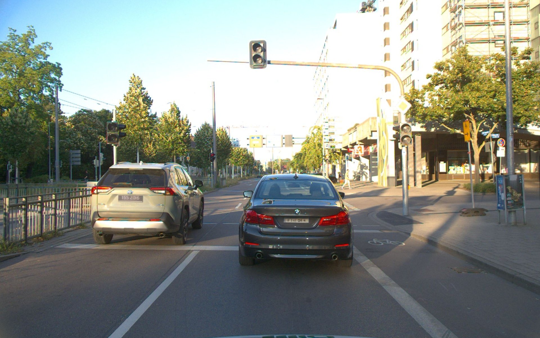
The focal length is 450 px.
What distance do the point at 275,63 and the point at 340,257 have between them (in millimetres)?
11174

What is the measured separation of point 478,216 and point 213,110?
33.6 meters

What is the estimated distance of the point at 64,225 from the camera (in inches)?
486

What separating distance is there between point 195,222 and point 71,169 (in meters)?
72.4

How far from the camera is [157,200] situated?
8.59 meters

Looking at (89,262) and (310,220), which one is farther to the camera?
(89,262)

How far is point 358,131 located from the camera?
54640 millimetres

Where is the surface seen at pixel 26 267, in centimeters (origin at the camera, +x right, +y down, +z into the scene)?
(-384, 150, 705)

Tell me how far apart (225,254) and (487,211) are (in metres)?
9.99

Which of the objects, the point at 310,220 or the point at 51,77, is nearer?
the point at 310,220

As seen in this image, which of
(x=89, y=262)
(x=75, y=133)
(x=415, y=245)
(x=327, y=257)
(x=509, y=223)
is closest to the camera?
(x=327, y=257)

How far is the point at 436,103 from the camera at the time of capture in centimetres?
3261

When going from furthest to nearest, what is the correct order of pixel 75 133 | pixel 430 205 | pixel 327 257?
pixel 75 133, pixel 430 205, pixel 327 257

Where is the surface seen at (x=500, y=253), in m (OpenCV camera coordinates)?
(3.92, 1.44, 7.86)

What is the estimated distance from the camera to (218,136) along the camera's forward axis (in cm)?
5278

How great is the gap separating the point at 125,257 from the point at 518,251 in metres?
6.91

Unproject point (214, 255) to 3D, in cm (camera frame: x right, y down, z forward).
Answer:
(-107, 153, 814)

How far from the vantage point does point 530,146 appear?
155ft

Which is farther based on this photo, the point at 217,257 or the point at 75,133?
the point at 75,133

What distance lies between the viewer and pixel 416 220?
13.8 metres

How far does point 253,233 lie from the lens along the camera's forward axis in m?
6.55

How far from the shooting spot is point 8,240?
853cm

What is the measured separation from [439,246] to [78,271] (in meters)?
6.96
